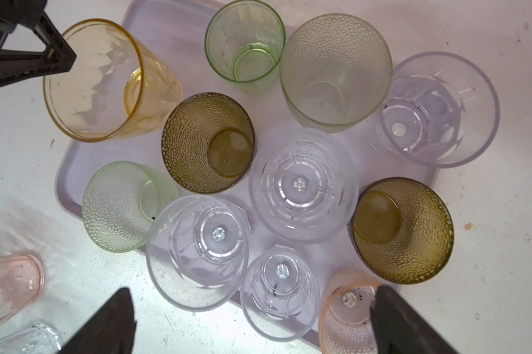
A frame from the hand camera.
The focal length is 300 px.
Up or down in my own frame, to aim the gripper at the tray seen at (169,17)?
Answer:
up
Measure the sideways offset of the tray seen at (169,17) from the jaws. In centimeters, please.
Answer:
left 10.5
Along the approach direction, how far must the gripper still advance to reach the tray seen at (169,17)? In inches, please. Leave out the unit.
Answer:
13.0
